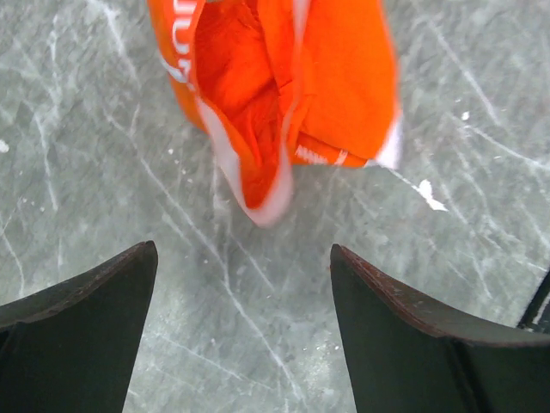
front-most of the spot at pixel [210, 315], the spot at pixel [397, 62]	The spot at pixel [210, 315].
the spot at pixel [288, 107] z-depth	30 centimeters.
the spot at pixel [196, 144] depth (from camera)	31 centimeters.
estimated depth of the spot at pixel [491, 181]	34 centimeters.
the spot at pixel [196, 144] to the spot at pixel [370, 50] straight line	17 centimeters.
